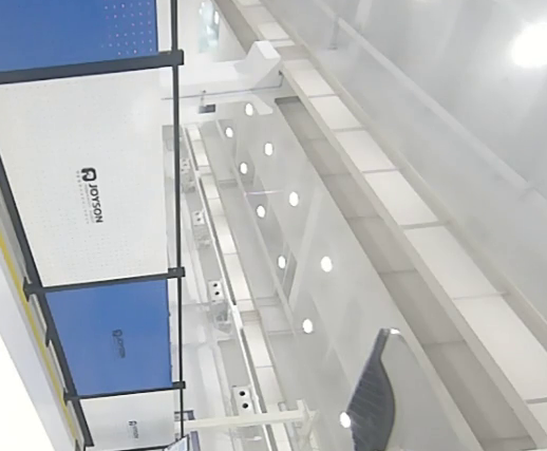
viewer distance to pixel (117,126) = 226.7 cm
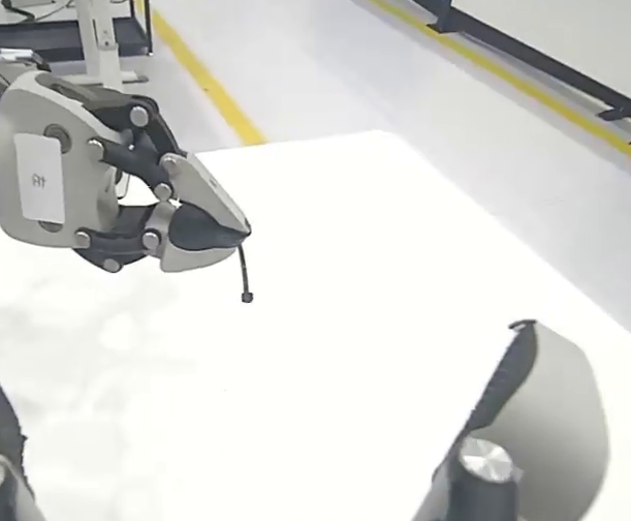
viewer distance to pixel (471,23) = 296.5 cm
